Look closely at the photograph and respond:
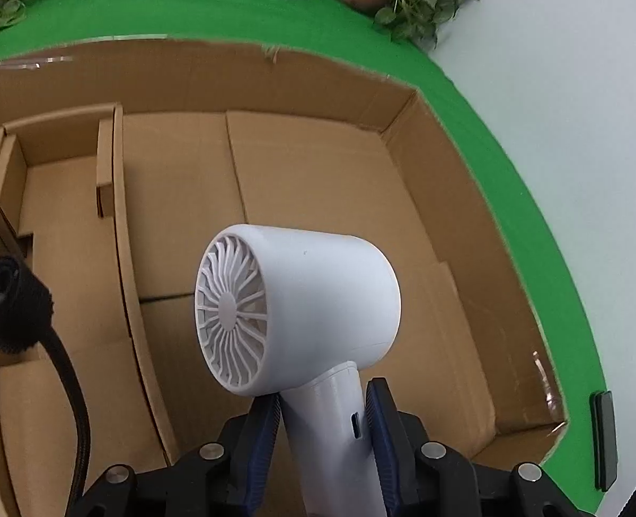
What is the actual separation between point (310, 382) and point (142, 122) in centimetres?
21.7

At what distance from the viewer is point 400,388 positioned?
191 mm

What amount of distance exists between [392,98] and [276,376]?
0.250 metres

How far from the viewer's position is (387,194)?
27.4 cm

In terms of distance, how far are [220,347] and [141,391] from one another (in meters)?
0.073

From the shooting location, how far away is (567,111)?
17.40 inches

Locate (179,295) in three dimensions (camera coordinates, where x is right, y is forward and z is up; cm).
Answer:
(-7.5, 16.5, -1.8)

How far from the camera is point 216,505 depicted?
0.057 meters

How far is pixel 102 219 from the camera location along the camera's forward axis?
0.540 feet

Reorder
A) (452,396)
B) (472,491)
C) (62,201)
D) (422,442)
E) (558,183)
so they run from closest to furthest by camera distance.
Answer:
(472,491) < (422,442) < (62,201) < (452,396) < (558,183)

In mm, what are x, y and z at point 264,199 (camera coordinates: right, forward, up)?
(-36, 217, 41)

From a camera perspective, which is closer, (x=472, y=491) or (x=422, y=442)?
(x=472, y=491)

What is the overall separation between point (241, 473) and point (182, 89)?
8.71 inches

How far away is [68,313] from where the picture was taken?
133 mm

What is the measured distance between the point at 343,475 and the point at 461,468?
0.044 m

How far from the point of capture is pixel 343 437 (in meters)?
0.093

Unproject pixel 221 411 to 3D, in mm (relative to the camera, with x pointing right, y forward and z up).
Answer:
(-49, 144, -75)

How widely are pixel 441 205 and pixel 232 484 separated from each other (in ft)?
0.855

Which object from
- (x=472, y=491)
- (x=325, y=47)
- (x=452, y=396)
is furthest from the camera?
(x=325, y=47)

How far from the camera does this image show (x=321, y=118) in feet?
0.855

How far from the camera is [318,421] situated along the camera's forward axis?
9.4 centimetres

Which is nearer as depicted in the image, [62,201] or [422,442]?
[422,442]

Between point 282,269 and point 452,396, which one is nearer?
point 282,269
